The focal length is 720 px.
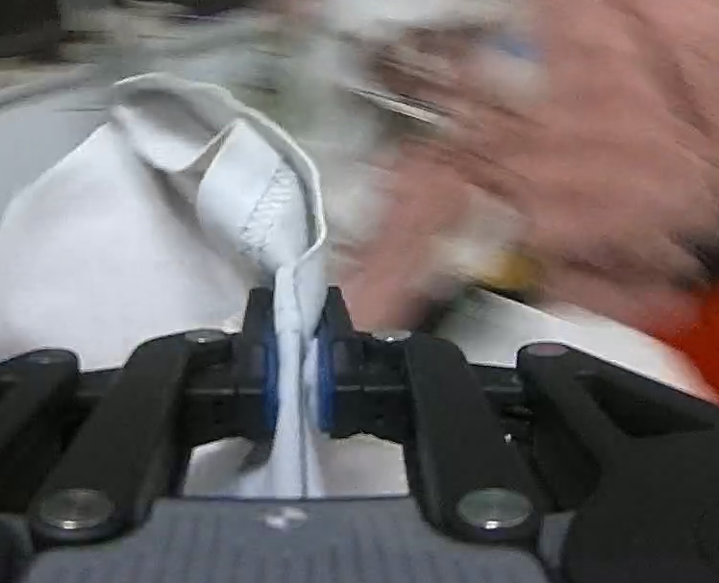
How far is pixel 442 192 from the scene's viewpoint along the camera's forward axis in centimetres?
92.0

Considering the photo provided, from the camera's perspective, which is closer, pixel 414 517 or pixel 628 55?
pixel 414 517

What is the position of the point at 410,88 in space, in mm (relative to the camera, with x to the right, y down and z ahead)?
(69, -260, 895)

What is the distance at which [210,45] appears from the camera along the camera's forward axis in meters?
1.279

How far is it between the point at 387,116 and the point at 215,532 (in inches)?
36.01

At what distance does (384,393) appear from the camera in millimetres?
102

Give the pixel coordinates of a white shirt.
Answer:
(123, 250)

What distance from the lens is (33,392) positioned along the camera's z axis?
8.2 centimetres

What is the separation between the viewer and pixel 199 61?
4.202 feet

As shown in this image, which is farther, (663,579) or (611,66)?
(611,66)

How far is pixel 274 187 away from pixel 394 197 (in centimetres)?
79.6

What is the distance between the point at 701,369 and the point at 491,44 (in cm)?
66.6

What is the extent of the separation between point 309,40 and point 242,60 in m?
0.307

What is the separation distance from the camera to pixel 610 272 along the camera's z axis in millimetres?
815

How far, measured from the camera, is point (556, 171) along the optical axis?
797mm

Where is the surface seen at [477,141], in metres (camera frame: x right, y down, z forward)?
(0.155, -0.192, 0.910)

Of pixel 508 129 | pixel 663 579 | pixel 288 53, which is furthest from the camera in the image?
pixel 288 53

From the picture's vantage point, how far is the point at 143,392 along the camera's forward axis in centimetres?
8.6
